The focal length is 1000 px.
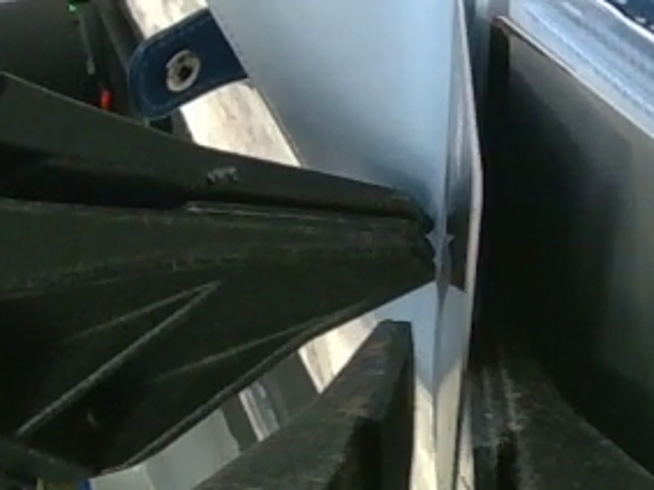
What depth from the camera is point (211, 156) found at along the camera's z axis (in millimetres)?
178

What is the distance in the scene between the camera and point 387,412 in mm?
106

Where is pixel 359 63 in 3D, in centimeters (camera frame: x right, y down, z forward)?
(0.6, -3.1, 17.2)

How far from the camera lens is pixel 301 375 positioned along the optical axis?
1.097 feet

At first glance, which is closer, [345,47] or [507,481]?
[507,481]

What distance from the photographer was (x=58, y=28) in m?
0.478

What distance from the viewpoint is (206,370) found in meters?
0.194

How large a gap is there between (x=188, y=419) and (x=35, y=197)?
0.054 m

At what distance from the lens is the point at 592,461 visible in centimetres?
8.8

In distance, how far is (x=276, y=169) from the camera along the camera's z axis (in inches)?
7.06

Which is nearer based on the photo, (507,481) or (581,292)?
(507,481)

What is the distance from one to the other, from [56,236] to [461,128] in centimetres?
6.2

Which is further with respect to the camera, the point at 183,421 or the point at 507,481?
the point at 183,421

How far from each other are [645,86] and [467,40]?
0.135 ft

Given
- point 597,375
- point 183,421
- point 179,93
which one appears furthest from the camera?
point 179,93

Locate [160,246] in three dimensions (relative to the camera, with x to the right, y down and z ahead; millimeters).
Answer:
(-24, 0, 159)

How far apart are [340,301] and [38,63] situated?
330mm

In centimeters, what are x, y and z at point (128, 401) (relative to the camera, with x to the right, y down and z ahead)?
(-3.6, 2.9, 19.8)

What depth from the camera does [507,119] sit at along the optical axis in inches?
5.78

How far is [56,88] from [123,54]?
38 millimetres

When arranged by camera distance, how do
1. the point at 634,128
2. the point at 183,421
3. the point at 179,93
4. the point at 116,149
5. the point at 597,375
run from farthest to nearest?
1. the point at 179,93
2. the point at 183,421
3. the point at 116,149
4. the point at 597,375
5. the point at 634,128

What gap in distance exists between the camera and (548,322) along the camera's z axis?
147 millimetres

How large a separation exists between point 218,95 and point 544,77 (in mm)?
217
